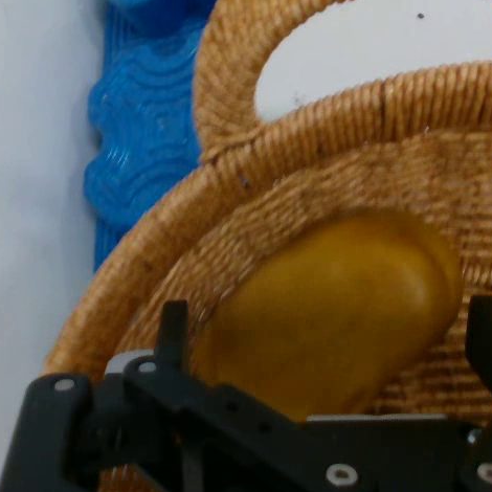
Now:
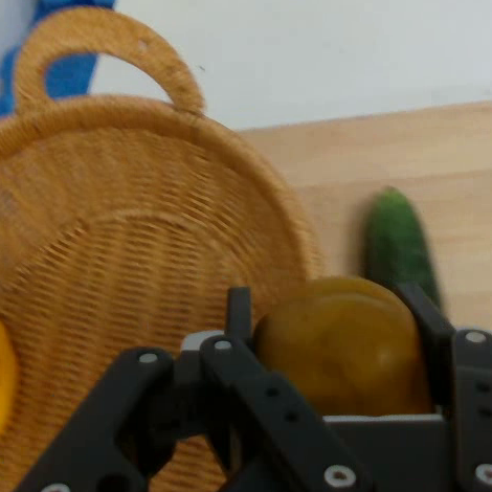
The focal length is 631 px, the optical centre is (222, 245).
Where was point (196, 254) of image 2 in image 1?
out of view
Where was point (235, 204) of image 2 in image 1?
out of view
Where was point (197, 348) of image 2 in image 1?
on the gripper
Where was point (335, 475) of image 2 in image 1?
on the gripper
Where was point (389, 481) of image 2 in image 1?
on the gripper
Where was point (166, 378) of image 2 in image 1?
on the gripper
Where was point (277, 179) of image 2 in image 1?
out of view
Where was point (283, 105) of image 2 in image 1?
out of view
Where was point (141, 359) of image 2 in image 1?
on the gripper
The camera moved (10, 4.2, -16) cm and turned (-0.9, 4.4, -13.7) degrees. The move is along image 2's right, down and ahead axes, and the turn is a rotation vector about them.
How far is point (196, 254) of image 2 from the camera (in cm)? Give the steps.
Same point in image 1: out of view, so can't triangulate
Depth by eye: about 37.0 cm
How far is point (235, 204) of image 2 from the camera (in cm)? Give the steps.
Same point in image 1: out of view, so can't triangulate
Depth by eye: about 35.7 cm
